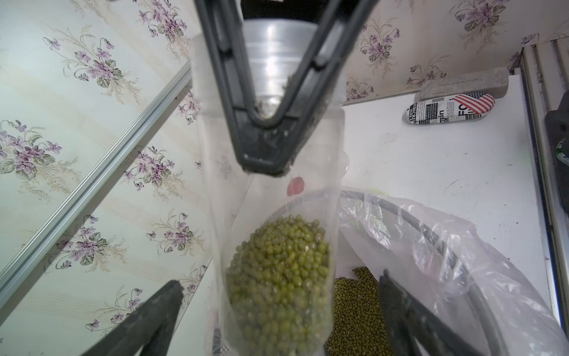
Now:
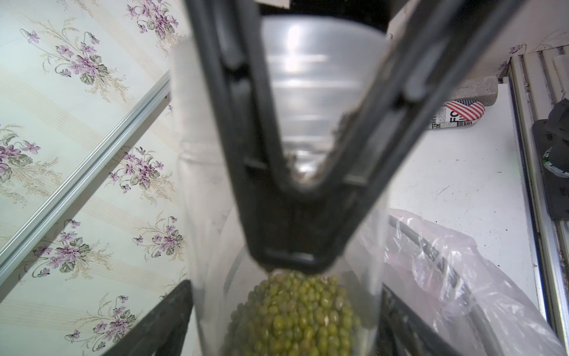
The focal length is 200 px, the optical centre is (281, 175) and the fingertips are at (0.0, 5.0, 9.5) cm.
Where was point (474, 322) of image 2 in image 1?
[472, 300]
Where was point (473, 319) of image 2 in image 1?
[471, 298]
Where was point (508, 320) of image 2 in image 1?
[505, 298]
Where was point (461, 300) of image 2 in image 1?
[459, 280]
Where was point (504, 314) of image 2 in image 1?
[500, 292]
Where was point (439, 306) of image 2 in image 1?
[439, 287]
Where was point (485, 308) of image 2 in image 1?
[482, 287]
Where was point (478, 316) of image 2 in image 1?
[476, 294]
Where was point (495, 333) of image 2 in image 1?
[491, 310]
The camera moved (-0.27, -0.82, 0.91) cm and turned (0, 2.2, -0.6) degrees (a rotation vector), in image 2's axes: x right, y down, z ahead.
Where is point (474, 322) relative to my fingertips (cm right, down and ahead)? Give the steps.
In image 1: (472, 300)
Lens distortion: small
Corrected for the turn = (472, 300) rotated by (0, -2.2, 0.6) degrees = (457, 298)
Disparity in y = 298 - 322 = -24 px
Pixels from centre = 298 - 175 = 123 px
Depth = (focal length · move down - pixels from centre · move ahead) / disparity = (200 · (-0.82) - 123 · 0.91) / (-24) = (-164 - 111.93) / (-24) = -275.93 / (-24) = 11.5 cm
Right of the camera ≈ 11.2 cm
Down from the camera ≈ 7.9 cm
From the fingertips = (right, down, depth) - fingertips = (11.2, 7.9, 11.5) - (0.0, 5.0, 9.5) = (11.2, 2.9, 2.0) cm
If I closed now, would that point be between the fingertips? no
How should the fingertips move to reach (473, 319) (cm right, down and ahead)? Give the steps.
In image 1: (471, 298)
Lens distortion: small
Corrected for the turn = (471, 298) rotated by (0, -2.2, 0.6) degrees = (456, 296)
Disparity in y = 296 - 319 = -23 px
Pixels from centre = 296 - 175 = 121 px
Depth = (focal length · move down - pixels from centre · move ahead) / disparity = (200 · (-0.82) - 121 · 0.91) / (-23) = (-164 - 110.11) / (-23) = -274.11 / (-23) = 11.9 cm
Right of the camera ≈ 11.5 cm
Down from the camera ≈ 8.1 cm
From the fingertips = (right, down, depth) - fingertips = (11.5, 8.1, 11.9) - (0.0, 5.0, 9.5) = (11.5, 3.1, 2.4) cm
If I closed now, would that point be between the fingertips? no
